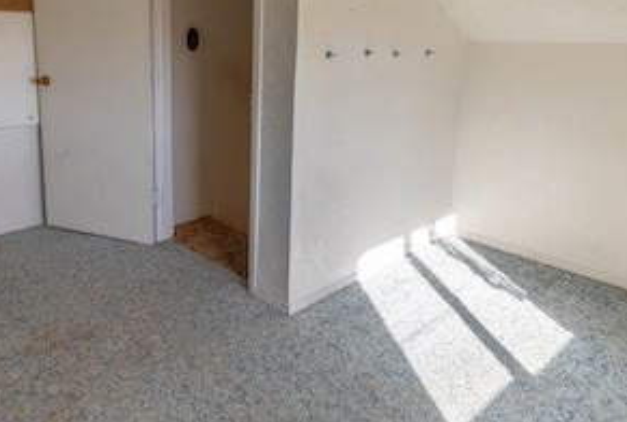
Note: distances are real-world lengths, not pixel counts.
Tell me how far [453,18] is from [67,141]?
2.44 m

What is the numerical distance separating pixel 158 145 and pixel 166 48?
57 cm

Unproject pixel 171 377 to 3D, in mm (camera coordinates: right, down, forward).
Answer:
(-530, 597, 1945)

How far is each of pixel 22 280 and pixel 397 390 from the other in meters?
1.90

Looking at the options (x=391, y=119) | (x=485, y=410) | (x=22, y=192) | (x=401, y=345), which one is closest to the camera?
(x=485, y=410)

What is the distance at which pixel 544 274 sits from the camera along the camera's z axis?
9.37 feet

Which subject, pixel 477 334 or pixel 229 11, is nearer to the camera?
pixel 477 334

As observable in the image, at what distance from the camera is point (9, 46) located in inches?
113

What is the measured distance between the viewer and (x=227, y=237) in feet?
10.7

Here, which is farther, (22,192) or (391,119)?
(22,192)

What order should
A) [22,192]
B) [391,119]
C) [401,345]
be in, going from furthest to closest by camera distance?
[22,192] > [391,119] > [401,345]

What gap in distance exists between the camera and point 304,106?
2148 mm

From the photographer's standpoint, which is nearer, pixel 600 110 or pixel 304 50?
pixel 304 50

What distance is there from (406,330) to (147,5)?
2135 mm

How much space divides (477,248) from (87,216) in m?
2.42

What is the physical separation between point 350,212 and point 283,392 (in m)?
0.96

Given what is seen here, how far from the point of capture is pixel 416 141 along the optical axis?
2.84 metres

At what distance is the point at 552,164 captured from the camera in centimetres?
286

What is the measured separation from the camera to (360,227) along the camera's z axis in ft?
8.70

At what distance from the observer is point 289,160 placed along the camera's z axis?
2200 mm

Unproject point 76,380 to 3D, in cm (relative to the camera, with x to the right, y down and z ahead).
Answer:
(-87, 60, 190)

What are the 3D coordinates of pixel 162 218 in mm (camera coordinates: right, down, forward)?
(-933, 22, 3104)

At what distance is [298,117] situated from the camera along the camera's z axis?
7.03 feet
